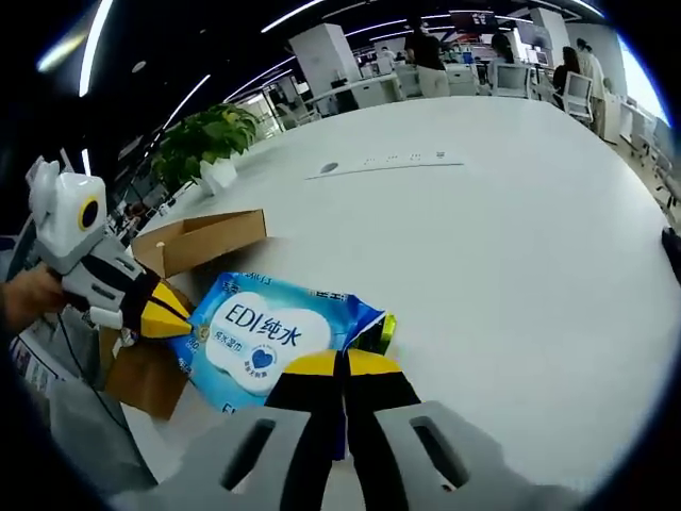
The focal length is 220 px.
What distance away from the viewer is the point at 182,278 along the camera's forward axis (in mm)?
347

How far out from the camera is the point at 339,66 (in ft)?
12.559

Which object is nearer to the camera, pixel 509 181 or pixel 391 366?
pixel 391 366

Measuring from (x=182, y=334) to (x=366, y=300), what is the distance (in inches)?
6.56

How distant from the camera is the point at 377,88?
2310 millimetres

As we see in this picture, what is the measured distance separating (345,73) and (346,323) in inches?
220.06

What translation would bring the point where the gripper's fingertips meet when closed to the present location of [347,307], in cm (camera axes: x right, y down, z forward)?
(-0.8, -1.9, 1.7)

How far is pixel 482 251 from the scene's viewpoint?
0.581 feet

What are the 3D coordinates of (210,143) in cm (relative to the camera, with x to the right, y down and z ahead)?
(-38.6, -31.8, 52.0)

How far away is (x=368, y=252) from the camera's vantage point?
0.228m

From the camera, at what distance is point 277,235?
315 millimetres

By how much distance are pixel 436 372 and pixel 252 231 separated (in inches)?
10.10

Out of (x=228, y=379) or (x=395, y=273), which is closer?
(x=228, y=379)

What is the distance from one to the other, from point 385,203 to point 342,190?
92mm

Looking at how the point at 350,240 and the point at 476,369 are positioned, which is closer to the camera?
the point at 476,369

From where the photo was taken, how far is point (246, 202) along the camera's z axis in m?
0.463

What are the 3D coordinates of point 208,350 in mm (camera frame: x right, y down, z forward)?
(-105, 78, 141)

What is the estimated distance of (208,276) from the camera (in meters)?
0.313

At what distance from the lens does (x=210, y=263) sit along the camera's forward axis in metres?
0.337

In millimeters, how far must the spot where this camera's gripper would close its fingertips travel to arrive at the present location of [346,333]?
11

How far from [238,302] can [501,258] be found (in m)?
0.234

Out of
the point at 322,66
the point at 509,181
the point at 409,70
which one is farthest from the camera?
the point at 322,66

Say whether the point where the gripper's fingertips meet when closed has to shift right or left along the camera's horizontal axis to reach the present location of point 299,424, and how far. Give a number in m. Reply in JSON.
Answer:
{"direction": "left", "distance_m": 0.023}

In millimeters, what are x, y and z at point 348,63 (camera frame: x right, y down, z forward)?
(159, -4473, 3939)

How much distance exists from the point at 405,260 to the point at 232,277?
0.541 feet

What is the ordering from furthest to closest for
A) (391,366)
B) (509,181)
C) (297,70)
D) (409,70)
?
(297,70) → (409,70) → (509,181) → (391,366)

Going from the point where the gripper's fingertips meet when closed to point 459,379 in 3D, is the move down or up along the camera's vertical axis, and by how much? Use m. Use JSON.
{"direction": "down", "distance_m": 0.030}
